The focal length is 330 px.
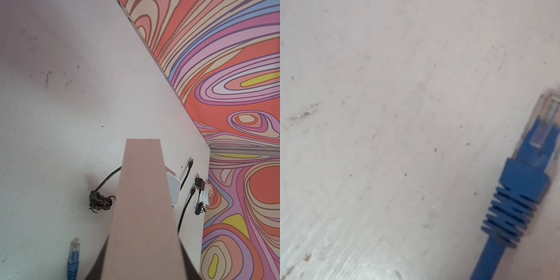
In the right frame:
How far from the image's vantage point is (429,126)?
0.111m

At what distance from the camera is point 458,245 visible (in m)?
0.104

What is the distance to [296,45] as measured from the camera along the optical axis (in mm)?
129

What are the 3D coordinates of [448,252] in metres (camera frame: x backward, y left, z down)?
(-0.104, -0.010, 0.035)

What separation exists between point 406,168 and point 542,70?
2.09 inches

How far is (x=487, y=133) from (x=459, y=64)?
0.023 m

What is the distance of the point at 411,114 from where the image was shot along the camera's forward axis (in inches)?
4.44

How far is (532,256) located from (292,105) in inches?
3.81

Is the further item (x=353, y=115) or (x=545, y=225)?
(x=353, y=115)

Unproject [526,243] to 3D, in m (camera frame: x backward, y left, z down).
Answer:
(-0.098, -0.034, 0.031)

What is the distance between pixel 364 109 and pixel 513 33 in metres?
0.055

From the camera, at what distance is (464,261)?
0.337 feet

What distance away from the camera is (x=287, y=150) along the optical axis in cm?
12.5

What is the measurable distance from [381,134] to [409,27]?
0.035 metres

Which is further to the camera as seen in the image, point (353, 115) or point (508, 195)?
point (353, 115)

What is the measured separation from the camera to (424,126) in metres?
0.111

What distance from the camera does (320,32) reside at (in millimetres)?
126

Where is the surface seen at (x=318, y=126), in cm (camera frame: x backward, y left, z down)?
(-12.2, 3.5, -0.4)

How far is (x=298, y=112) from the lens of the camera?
0.125 metres

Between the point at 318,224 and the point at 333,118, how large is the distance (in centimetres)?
3.5
